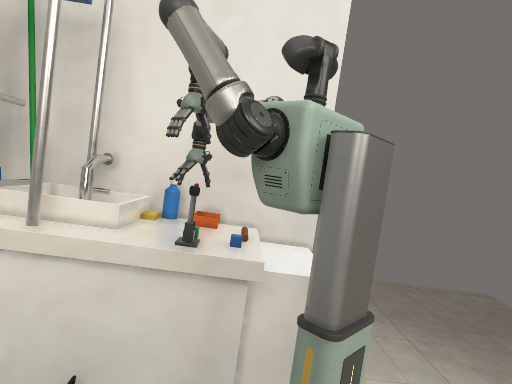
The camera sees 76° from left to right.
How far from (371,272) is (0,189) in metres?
1.53

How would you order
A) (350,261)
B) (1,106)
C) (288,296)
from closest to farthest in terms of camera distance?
1. (350,261)
2. (288,296)
3. (1,106)

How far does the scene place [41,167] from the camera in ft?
4.27

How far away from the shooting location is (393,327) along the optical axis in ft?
10.21

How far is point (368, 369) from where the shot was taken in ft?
7.65

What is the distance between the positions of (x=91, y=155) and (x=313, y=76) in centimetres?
132.1

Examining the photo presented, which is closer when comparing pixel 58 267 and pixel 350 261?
pixel 350 261

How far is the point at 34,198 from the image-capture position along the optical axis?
129.9 centimetres

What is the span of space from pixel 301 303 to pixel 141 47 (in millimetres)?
1657

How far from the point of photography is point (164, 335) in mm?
1313

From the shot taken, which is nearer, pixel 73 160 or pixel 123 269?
pixel 123 269

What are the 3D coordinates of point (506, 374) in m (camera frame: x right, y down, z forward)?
(1.930, 1.406, 2.539)

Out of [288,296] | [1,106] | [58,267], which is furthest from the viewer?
[1,106]

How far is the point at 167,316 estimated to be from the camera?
1.31 m

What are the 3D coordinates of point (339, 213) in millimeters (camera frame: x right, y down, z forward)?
(189, 49, 746)

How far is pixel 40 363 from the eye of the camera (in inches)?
51.27

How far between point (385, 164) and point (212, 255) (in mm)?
727

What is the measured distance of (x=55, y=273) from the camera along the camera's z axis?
128.0 cm

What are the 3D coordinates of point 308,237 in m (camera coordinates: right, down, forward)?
(0.324, 0.280, 2.031)

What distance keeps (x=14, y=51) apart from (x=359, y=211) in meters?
2.16

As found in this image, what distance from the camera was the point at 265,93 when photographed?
6.438ft

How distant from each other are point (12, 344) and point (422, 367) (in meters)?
2.59

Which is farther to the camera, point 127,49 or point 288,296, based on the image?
point 127,49
